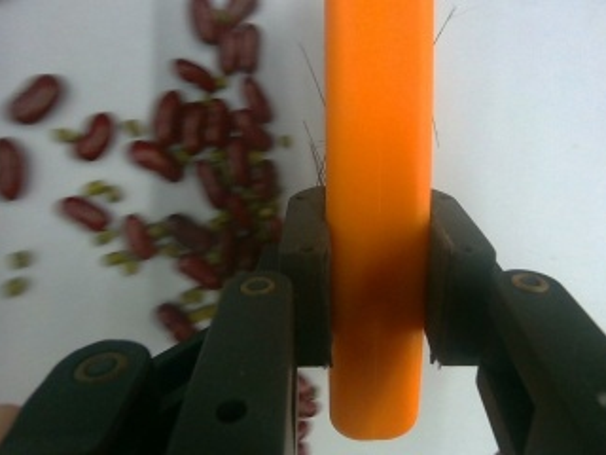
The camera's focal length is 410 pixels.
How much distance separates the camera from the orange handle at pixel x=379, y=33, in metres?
It's roughly 0.069m from the lens.

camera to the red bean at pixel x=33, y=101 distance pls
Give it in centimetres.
It's roughly 10.8cm from the lens.

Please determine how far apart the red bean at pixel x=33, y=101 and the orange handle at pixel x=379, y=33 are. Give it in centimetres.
Just about 9.6cm.

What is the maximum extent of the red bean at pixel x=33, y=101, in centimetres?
My estimate is 1.5cm.

